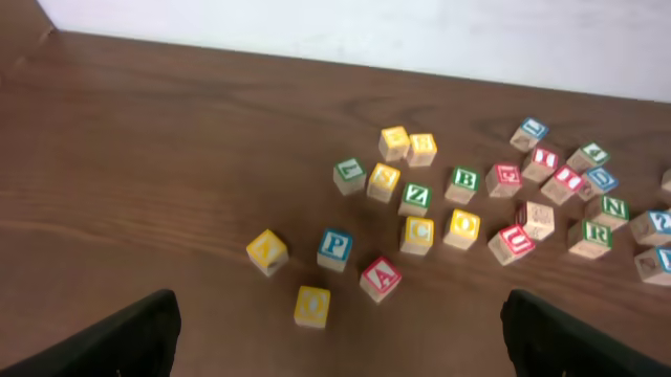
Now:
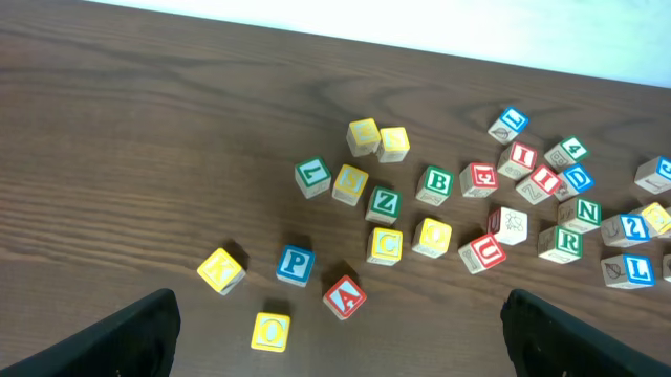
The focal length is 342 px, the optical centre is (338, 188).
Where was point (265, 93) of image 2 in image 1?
[306, 110]
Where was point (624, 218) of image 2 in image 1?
[652, 214]
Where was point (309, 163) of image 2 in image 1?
[347, 162]
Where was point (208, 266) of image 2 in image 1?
[256, 245]
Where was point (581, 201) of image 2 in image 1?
[606, 198]
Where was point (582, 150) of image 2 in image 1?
[603, 153]
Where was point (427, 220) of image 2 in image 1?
[456, 211]
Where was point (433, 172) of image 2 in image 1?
[460, 170]
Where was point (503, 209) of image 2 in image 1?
[529, 204]
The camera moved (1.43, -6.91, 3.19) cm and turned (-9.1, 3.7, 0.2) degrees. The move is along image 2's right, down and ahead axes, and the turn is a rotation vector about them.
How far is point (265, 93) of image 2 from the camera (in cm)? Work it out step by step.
In image 1: (306, 110)
Lens distortion: small
Without the rotation = (306, 110) rotated by (9.1, -3.7, -0.2) degrees = (281, 49)
Shift in y = 49 - 93 = -44 px
Pixels from centre = 49 - 188 = -139 px
Depth = (focal length * move down - pixels from centre * move ahead) / shift = (342 * (-6.91) - (-139) * 3.19) / (-44) = (-2363.22 - (-443.41)) / (-44) = -1919.81 / (-44) = 43.6 cm
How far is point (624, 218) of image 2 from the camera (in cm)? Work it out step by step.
In image 1: (652, 214)
Lens distortion: small
Without the rotation = (652, 214) rotated by (9.1, -3.7, -0.2) degrees = (614, 159)
Shift in y = 159 - 218 = -59 px
Pixels from centre = 159 - 188 = -29 px
Depth = (focal length * move down - pixels from centre * move ahead) / shift = (342 * (-6.91) - (-29) * 3.19) / (-59) = (-2363.22 - (-92.51)) / (-59) = -2270.71 / (-59) = 38.5 cm
